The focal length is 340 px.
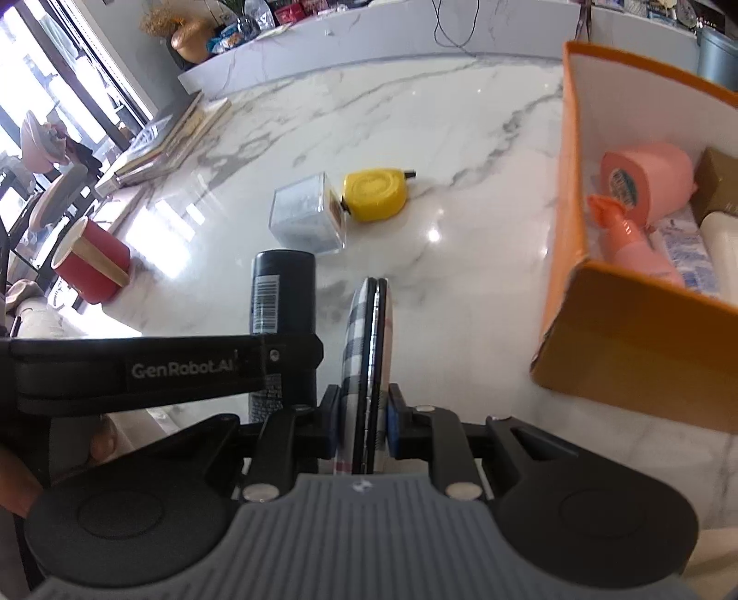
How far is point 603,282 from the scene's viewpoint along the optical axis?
0.083m

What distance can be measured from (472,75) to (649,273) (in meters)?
0.360

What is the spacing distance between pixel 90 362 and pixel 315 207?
0.635 ft

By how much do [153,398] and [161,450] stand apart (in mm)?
16

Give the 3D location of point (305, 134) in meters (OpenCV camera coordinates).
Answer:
(-0.074, -0.222, 0.389)

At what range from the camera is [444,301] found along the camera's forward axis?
0.220 m

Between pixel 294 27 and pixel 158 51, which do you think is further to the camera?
pixel 158 51

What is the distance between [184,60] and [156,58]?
0.976 feet

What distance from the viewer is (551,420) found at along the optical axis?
16.3 centimetres

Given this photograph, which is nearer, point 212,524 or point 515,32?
point 212,524

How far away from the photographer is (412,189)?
0.279 meters

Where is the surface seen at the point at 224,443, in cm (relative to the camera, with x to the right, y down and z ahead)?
(-3.3, 3.2, 7.5)

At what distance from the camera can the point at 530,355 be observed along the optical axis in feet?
0.605

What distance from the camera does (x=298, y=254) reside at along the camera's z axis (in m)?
0.180

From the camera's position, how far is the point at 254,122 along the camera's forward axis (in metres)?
0.467

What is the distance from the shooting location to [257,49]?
1.546 metres

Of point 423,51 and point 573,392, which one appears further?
point 423,51

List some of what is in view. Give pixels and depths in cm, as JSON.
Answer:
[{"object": "can", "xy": [282, 296], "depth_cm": 17.3}, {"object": "pink tape roll", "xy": [646, 180], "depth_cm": 15.6}, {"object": "red cup", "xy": [90, 261], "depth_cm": 29.4}, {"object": "pink bottle", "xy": [632, 245], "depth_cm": 16.0}, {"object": "flat plaid-patterned case", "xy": [367, 351], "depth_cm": 12.6}, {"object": "open orange box", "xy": [623, 333], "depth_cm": 9.6}]
